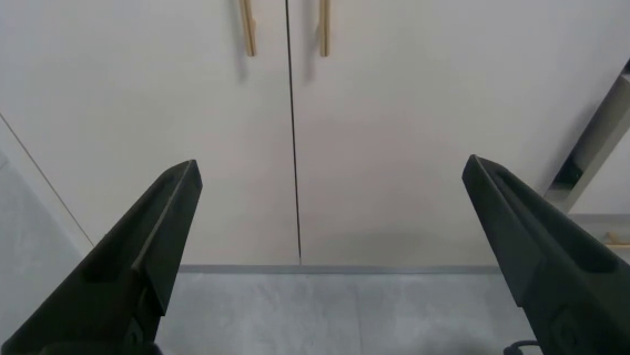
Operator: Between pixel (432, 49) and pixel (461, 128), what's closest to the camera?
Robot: pixel (432, 49)
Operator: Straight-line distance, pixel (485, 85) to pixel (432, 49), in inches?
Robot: about 3.3 in
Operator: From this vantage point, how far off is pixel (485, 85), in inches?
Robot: about 16.5 in
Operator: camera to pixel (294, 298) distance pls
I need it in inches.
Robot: about 28.3 in
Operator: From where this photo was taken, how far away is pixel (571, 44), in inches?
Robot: about 15.4 in
